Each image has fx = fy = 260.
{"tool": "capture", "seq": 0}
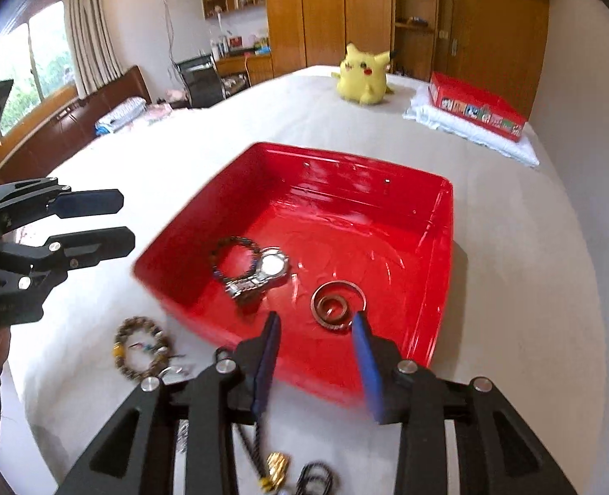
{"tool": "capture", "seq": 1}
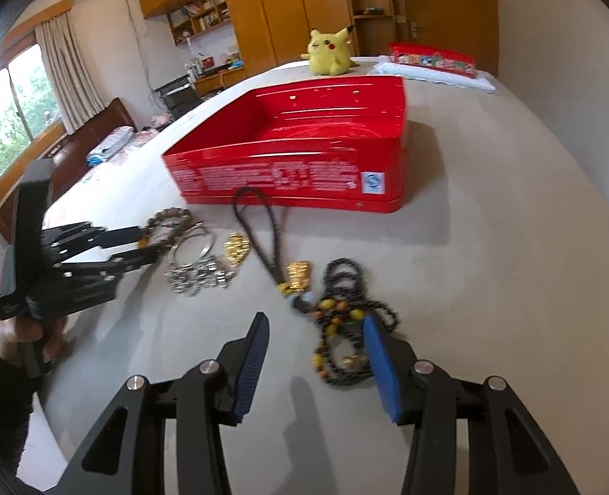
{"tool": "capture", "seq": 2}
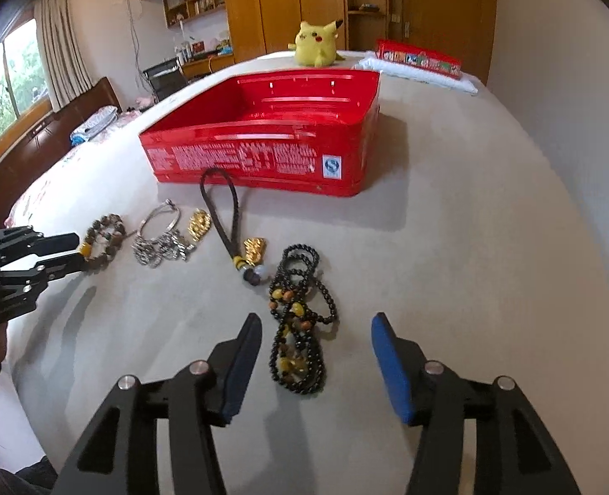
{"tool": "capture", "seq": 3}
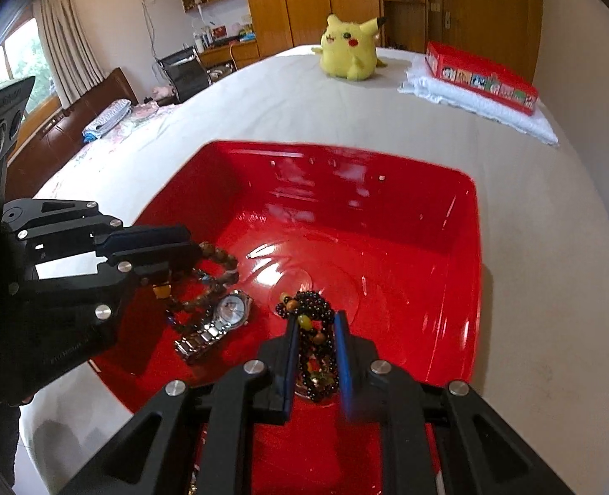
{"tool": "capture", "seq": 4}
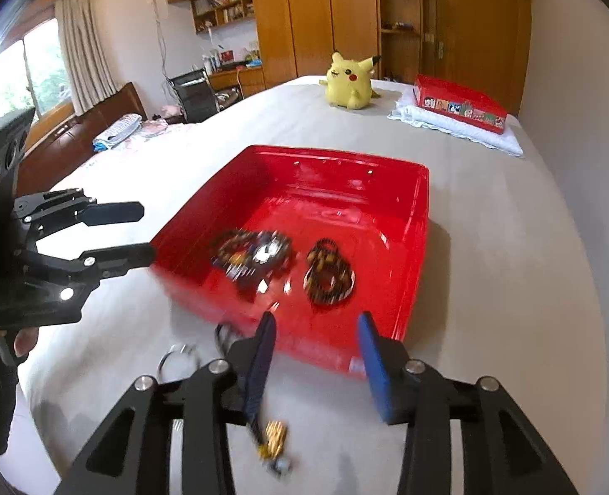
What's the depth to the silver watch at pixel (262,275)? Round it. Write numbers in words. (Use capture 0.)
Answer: Ten inches
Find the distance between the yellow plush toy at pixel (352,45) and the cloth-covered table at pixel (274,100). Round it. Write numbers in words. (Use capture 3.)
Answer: Eight inches
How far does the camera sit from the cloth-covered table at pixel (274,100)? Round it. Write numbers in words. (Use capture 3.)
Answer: Seventeen inches
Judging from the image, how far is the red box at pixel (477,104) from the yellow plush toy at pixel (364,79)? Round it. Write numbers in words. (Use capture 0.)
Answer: Eleven inches
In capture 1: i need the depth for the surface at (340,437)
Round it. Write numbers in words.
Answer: Four inches
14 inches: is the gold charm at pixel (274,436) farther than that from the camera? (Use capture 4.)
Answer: No
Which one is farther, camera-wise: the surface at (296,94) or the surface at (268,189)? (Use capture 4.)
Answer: The surface at (296,94)
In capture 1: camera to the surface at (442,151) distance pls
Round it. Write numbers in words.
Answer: Ten inches
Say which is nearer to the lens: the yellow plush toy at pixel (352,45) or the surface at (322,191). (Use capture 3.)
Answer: The surface at (322,191)
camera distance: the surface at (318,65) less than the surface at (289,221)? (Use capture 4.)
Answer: No
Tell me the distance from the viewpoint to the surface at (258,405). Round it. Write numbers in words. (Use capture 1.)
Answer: Five inches
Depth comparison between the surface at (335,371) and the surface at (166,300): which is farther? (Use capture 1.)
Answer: The surface at (166,300)
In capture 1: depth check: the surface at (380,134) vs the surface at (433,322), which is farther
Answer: The surface at (380,134)
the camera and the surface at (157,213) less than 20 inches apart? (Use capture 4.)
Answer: Yes
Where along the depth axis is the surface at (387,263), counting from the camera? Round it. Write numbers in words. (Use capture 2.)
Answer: Seven inches
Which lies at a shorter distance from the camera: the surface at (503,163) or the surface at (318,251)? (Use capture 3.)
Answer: The surface at (318,251)
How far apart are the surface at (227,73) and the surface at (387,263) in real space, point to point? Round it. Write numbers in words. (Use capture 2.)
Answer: Thirty-five inches
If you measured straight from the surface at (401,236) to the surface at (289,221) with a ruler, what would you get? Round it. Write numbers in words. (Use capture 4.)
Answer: Five inches
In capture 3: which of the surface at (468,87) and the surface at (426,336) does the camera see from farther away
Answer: The surface at (468,87)
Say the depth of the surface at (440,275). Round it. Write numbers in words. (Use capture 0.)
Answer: Seven inches
